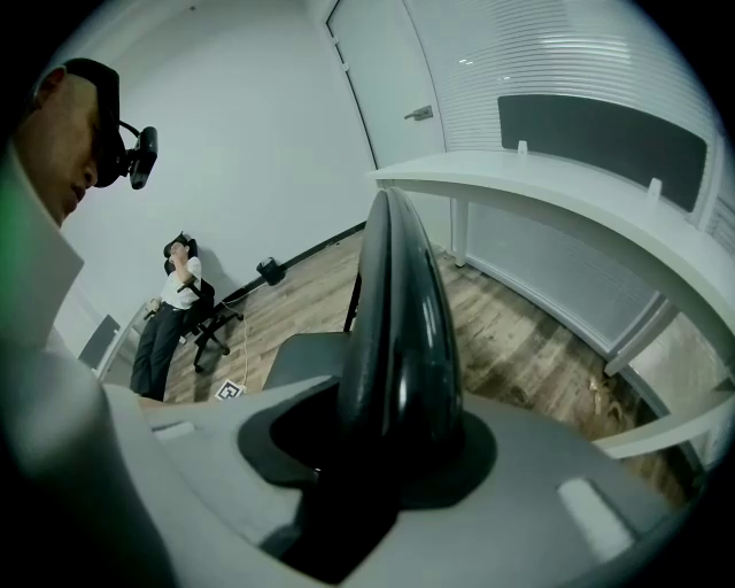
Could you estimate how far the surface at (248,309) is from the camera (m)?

1.58

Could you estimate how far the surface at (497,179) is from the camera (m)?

0.24

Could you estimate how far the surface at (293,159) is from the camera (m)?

1.34

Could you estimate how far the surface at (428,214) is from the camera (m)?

1.31

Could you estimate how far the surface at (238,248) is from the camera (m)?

1.56

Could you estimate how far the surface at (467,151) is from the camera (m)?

0.68

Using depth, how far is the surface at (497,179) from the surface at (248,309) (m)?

2.04

